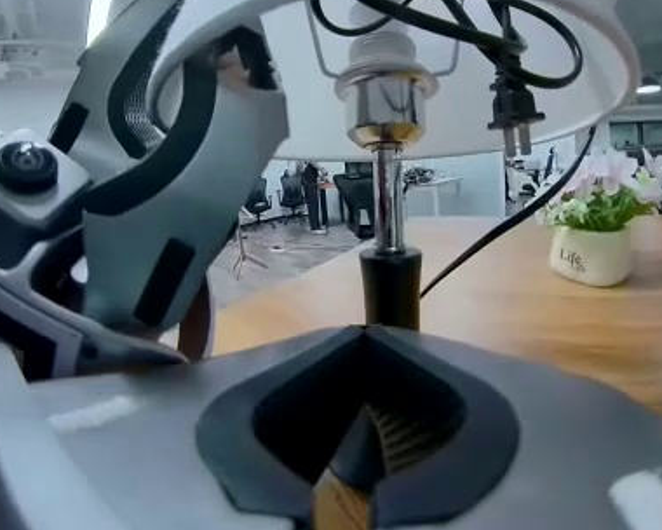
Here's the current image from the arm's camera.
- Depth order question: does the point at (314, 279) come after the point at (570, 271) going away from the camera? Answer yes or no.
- yes
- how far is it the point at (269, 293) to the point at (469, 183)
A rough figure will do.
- 366 cm
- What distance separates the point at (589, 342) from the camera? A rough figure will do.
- 19 cm
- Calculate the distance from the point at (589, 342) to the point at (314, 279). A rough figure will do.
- 40 cm
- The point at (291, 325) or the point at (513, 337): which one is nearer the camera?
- the point at (513, 337)
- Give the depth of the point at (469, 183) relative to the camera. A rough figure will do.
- 326 cm
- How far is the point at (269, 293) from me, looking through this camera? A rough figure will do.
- 44 cm
